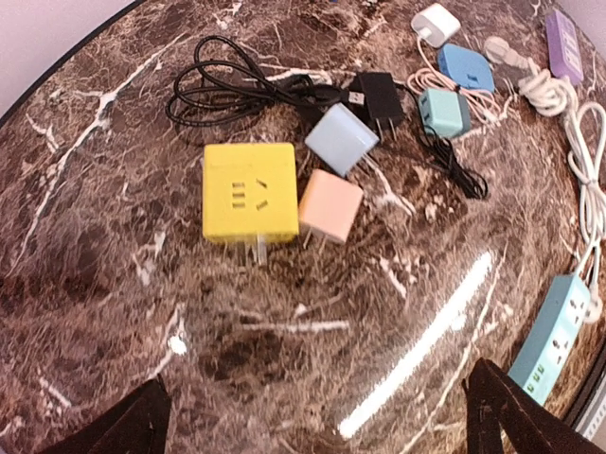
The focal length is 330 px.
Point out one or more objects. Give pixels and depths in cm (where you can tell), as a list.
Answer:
- black adapter (381, 93): 25.8 cm
- pink adapter (330, 204): 23.6 cm
- pale-blue adapter (341, 139): 23.7 cm
- loose black cable (238, 85)

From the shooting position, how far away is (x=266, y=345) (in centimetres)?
24.3

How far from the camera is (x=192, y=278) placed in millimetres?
243

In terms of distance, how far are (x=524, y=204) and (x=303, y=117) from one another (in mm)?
254

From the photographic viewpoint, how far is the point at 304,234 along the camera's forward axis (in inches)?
10.17

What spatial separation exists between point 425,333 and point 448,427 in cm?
19.6

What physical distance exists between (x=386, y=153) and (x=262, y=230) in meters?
0.147

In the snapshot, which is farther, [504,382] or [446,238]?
[446,238]

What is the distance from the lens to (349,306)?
0.255 metres

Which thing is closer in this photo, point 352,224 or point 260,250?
point 260,250

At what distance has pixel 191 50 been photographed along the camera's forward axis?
270mm

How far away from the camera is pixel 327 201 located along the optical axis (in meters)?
0.236

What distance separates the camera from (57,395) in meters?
0.211

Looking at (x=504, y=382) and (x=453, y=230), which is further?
(x=453, y=230)

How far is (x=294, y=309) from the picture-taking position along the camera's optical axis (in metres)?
0.250

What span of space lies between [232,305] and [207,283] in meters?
0.025

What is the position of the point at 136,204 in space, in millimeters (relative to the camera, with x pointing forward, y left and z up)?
(245, 130, 19)

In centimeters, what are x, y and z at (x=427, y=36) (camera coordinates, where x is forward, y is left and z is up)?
(29.9, -14.8, 21.5)
